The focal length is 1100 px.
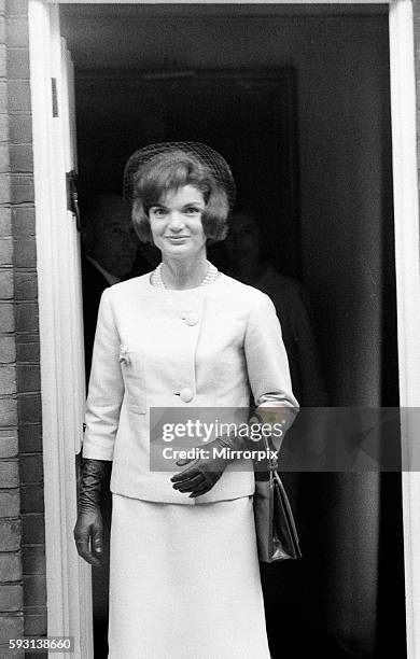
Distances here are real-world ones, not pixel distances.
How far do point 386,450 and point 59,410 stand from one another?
1.16 metres

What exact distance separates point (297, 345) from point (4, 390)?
1019 millimetres

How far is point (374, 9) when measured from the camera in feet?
12.7

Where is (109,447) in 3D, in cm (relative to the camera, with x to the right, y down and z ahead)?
(-31, 37, 343)

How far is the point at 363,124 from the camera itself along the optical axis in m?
3.92

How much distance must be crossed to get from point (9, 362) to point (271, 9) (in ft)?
4.99

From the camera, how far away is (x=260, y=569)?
11.6 feet

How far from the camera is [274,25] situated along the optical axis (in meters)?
3.85

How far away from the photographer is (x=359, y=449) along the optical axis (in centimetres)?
391

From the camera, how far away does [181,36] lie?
384 cm

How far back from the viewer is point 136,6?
3818mm

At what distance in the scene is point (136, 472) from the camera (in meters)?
3.39

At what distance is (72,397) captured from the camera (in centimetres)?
373

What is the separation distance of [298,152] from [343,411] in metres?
0.93

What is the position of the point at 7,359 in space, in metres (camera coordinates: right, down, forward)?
(-0.67, 0.10, 3.61)

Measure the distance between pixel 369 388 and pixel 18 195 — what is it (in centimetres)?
142

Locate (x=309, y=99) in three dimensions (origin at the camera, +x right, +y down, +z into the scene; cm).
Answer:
(35, -81, 387)

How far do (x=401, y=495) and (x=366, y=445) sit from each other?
0.82 ft
